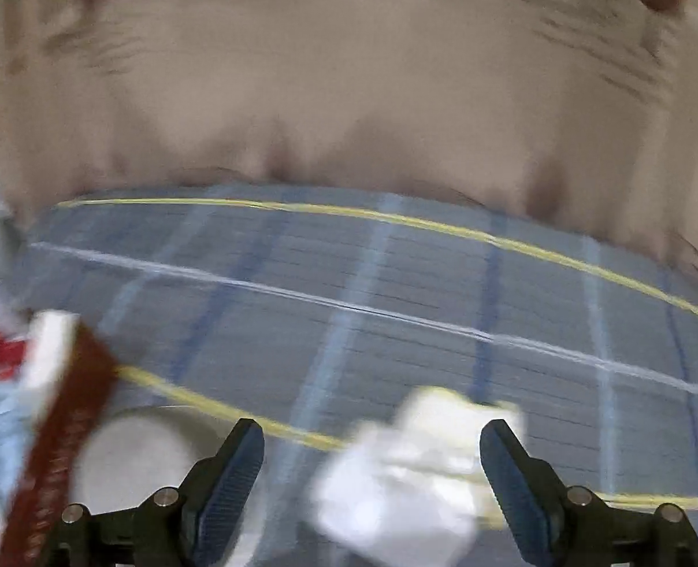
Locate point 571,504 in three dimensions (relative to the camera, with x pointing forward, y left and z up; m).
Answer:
(0.058, -0.051, -0.049)

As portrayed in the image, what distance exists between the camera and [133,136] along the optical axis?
39.5 centimetres

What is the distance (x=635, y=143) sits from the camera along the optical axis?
0.232 m

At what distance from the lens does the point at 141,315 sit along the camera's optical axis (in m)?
0.269

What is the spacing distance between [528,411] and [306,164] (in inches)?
12.43

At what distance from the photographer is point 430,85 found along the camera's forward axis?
0.279 metres

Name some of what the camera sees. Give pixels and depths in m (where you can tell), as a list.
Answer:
- tray [51,459]
- steel bowl [143,459]: 0.141 m

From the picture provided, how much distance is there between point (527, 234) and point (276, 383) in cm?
26.3

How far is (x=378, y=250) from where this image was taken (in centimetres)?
31.0

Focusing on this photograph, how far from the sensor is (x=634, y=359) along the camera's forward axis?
0.217 m

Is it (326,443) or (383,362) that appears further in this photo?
(383,362)

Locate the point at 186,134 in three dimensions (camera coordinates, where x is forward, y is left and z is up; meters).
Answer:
(0.378, 0.199, 0.187)

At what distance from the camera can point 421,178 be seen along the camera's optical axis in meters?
0.345

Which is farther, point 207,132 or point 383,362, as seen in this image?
point 207,132

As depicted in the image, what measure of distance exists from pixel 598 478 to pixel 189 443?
0.242 meters

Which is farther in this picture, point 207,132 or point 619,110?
point 207,132

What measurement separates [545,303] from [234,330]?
247mm

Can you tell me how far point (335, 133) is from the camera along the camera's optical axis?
33.7cm
